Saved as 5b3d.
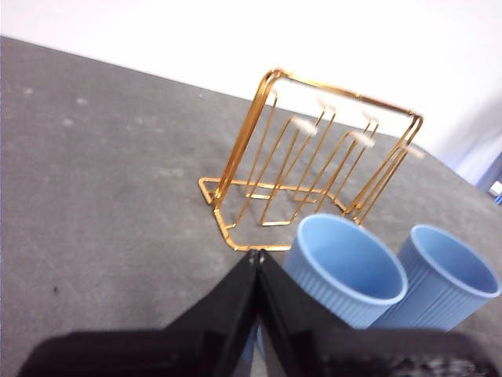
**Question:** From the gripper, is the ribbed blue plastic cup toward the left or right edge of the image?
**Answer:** Right.

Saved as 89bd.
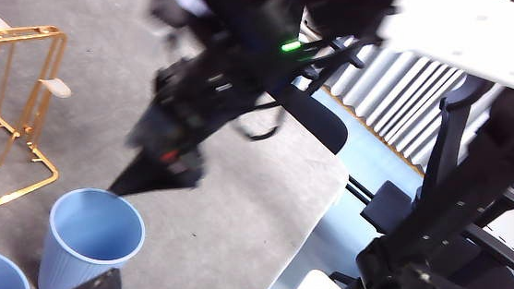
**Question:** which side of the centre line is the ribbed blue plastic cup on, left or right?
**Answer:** Left.

